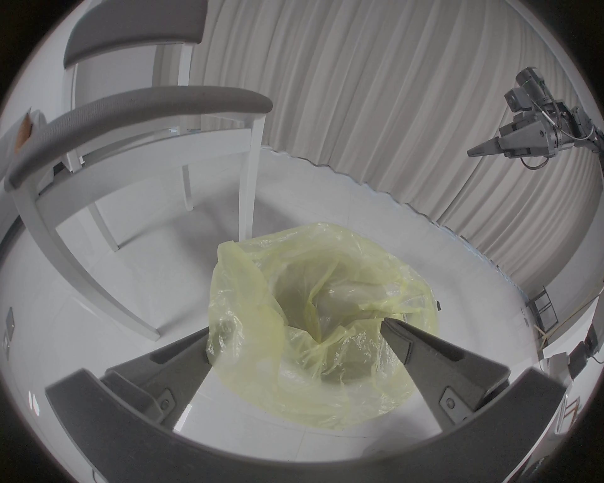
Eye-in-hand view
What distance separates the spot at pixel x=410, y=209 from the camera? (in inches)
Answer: Around 52.3 in.
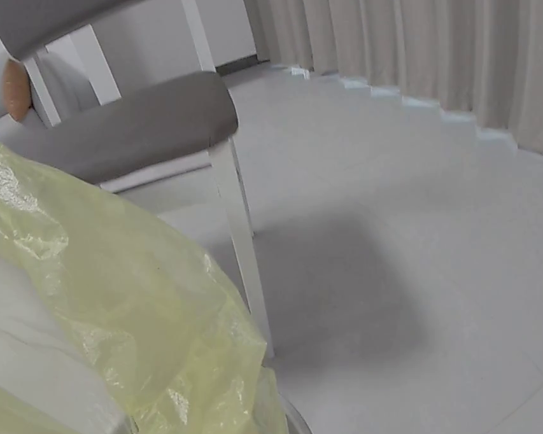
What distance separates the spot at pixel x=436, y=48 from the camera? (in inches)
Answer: Around 52.0 in.
